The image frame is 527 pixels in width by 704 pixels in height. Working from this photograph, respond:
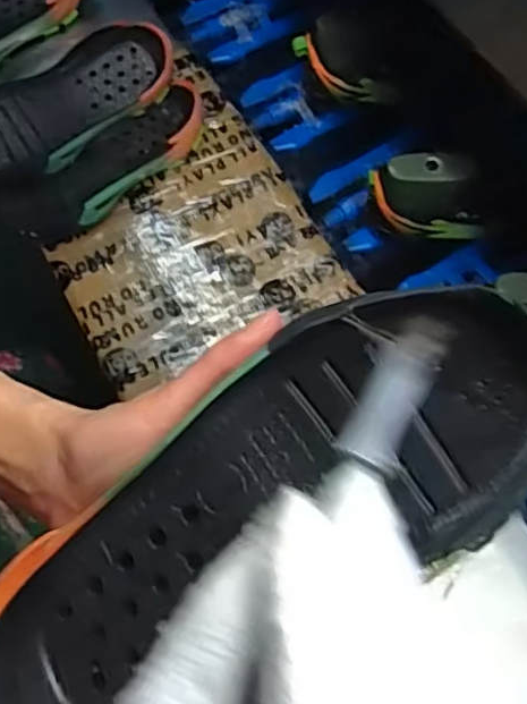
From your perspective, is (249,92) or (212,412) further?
(249,92)

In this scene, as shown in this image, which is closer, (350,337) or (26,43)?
(350,337)

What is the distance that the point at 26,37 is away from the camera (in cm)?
72.4

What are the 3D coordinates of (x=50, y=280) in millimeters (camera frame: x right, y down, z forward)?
(-204, -73, 673)

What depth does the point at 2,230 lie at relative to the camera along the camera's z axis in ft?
2.192

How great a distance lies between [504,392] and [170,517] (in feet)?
0.443

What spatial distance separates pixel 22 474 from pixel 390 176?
43.0 centimetres

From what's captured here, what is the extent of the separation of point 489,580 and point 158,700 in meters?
0.474

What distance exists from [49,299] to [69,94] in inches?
7.89

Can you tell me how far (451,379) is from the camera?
10.31 inches

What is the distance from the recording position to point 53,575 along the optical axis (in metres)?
0.298

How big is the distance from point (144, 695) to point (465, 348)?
0.145m

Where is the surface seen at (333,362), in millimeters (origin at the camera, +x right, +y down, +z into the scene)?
(27, 1, 279)

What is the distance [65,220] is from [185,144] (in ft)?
0.453

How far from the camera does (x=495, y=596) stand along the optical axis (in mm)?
618

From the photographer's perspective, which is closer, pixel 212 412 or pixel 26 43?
pixel 212 412

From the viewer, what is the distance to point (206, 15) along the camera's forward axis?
78.8 centimetres

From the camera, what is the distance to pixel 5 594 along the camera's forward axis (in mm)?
282

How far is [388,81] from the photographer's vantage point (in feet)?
2.241

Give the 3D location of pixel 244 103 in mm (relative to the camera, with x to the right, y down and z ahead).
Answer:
(-21, -281, 759)

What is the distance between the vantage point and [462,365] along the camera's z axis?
259mm
